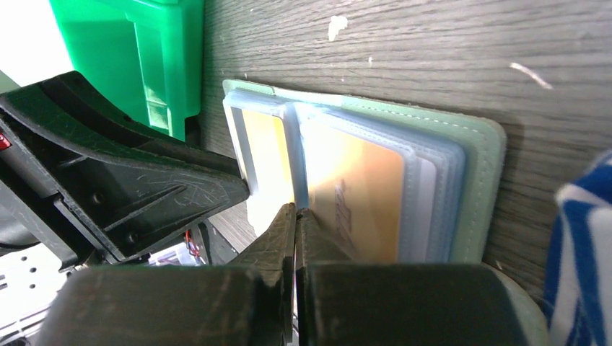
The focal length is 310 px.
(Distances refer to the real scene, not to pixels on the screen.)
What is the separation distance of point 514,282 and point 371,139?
56 millimetres

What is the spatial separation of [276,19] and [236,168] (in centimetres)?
9.2

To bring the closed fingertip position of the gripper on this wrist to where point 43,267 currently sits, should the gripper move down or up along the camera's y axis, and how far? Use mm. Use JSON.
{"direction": "down", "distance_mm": 88}

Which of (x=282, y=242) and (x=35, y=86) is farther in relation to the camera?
(x=35, y=86)

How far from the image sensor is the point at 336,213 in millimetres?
126

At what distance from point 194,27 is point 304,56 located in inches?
4.17

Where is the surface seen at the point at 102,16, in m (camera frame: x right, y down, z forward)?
(-0.190, -0.153, 0.294)

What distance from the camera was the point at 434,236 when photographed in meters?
0.091

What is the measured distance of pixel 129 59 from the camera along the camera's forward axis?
278mm

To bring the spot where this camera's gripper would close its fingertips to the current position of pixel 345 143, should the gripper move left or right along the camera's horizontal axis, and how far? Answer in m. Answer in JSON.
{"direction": "right", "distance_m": 0.018}

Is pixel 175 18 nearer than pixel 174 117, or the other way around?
pixel 175 18

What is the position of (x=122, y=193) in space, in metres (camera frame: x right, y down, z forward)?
(-0.099, 0.009, 0.170)

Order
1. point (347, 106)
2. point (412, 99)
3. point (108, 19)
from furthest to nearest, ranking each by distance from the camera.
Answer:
1. point (108, 19)
2. point (347, 106)
3. point (412, 99)

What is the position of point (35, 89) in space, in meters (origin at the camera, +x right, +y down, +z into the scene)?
(-0.128, -0.042, 0.148)

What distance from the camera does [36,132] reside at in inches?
5.67

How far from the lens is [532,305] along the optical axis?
7.9 centimetres

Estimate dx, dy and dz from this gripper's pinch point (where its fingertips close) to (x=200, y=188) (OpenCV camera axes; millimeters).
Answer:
(-55, -11, 28)

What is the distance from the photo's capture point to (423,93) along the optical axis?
3.51 inches

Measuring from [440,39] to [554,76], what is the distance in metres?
0.028

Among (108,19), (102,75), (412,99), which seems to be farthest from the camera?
(108,19)

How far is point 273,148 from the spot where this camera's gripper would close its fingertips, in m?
0.034

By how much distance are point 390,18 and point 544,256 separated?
75mm

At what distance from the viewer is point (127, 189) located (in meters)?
0.170

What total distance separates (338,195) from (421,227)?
37mm

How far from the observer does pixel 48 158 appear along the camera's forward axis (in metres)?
0.147

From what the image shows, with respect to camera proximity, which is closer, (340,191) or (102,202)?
(340,191)

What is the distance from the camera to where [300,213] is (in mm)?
134
